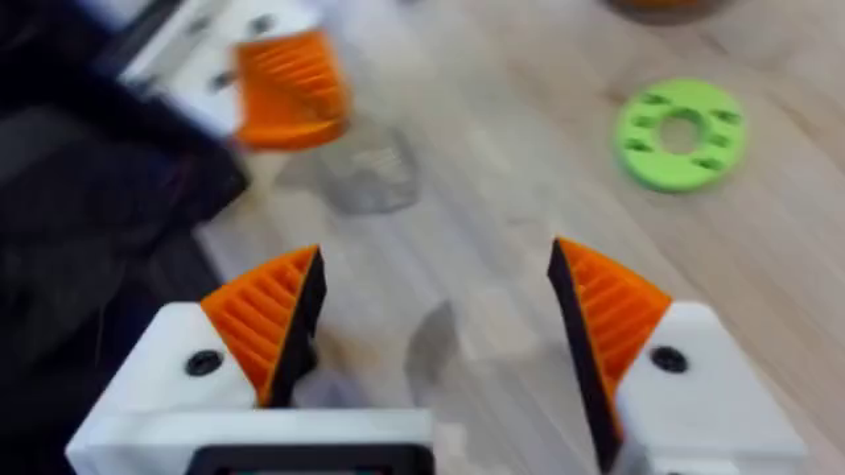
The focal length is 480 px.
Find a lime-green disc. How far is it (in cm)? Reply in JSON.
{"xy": [691, 99], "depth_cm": 36.9}
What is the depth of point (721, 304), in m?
0.36
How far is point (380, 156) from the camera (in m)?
0.44
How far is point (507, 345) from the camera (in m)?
0.39
